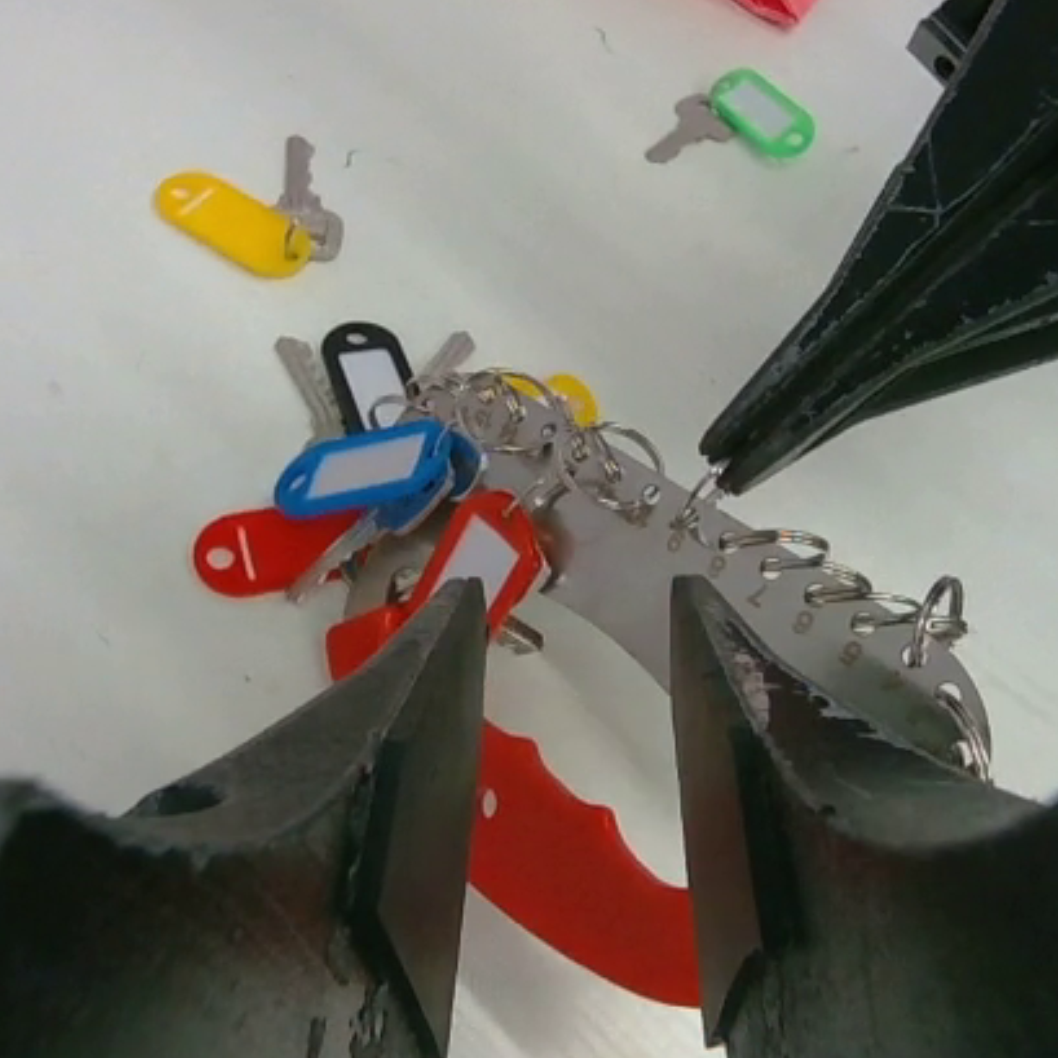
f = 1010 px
> If the camera panned right, would the red-tagged key at [249, 552]'s distance from the centre of the view grow?
Yes.
> If I tell you to grab whichever is farther left in the image, which do you take, the red-tagged key at [249, 552] or the stamped key at [697, 120]?
The red-tagged key.
> If you slide a card upward over the picture from the bottom, which of the red-tagged key at [249, 552] or the stamped key at [697, 120] disappears later?
The stamped key.
> If a background remover erased everything farther away than the nearer of the stamped key at [697, 120] and the red-tagged key at [249, 552], would the stamped key at [697, 120] be erased?
Yes.
> Ranked by vertical place in the image, with rank 1 nearest the top edge, which of the red-tagged key at [249, 552] or the stamped key at [697, 120] has the higher-numbered rank?
The red-tagged key.
